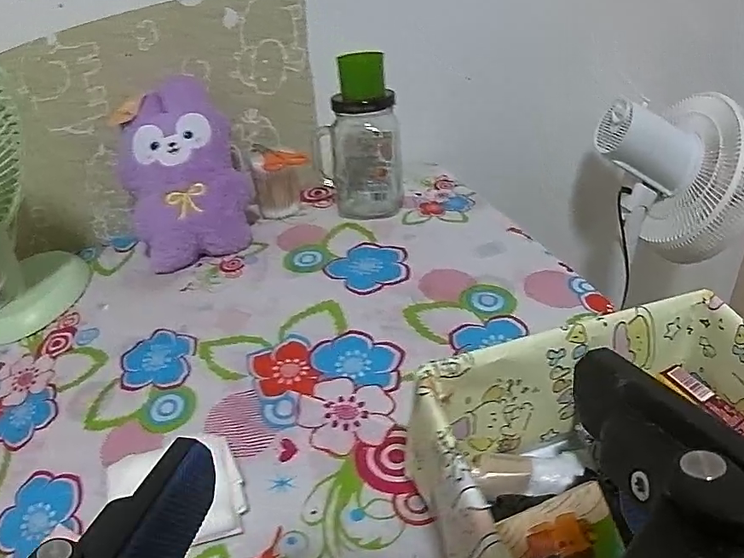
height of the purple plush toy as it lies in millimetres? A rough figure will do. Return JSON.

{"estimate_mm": 163}

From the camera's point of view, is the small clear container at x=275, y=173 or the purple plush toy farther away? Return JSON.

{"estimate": "small clear container"}

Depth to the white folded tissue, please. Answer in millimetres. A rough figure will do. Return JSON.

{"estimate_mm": 282}

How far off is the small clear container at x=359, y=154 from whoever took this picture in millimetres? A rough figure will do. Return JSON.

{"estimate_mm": 557}

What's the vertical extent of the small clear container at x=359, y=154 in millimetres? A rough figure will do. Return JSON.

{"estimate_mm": 123}

